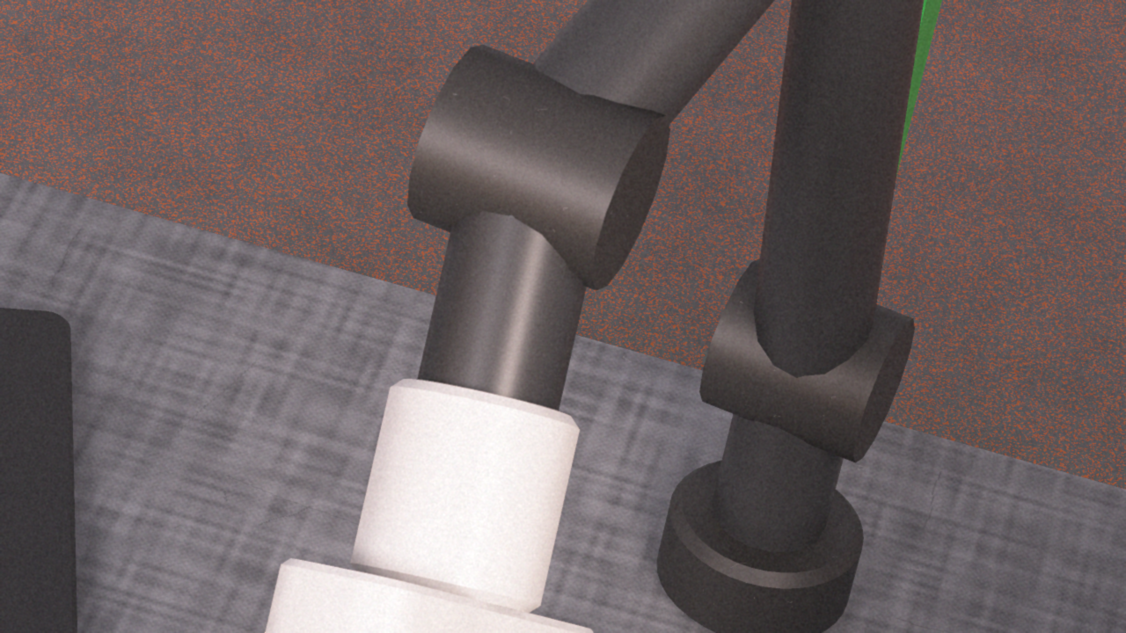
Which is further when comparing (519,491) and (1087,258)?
(1087,258)

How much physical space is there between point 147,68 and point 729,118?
0.434 metres

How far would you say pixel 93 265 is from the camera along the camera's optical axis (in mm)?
1918

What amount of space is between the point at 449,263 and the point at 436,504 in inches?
2.90

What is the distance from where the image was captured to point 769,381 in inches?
68.73

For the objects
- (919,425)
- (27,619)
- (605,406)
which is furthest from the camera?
(919,425)

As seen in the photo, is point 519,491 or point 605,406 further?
point 605,406

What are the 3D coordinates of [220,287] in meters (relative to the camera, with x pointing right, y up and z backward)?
(-0.133, 0.011, -1.921)

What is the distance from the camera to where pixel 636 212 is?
4.804 feet

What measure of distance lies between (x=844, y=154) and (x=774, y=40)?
2142 millimetres

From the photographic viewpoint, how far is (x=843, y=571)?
1.799m

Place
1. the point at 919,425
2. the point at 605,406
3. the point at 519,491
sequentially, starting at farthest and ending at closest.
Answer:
the point at 919,425
the point at 605,406
the point at 519,491

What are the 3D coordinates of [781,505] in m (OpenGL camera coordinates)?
(0.079, -0.068, -1.782)

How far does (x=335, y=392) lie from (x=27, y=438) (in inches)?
5.13

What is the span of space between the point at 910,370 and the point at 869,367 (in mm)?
1748

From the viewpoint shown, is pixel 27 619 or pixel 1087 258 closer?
pixel 27 619

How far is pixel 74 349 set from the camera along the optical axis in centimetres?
187.6

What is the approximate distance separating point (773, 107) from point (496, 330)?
2.280 meters

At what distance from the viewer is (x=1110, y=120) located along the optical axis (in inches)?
148.17

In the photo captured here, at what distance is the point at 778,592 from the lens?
1788 millimetres

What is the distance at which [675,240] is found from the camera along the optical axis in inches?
139.85

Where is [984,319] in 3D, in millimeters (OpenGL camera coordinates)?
(301, -2, -3539)

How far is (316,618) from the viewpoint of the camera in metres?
1.406
